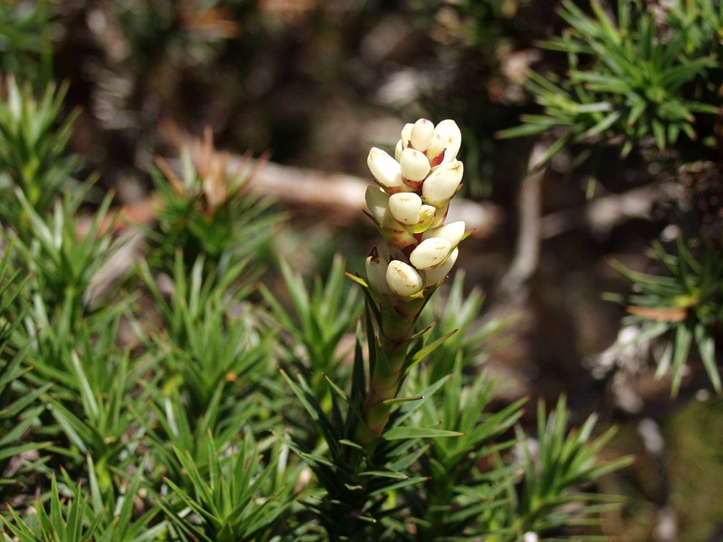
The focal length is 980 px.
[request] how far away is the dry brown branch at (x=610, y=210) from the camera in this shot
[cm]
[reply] 38.9 cm
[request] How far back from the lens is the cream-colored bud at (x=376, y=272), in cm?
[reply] 19.8 cm
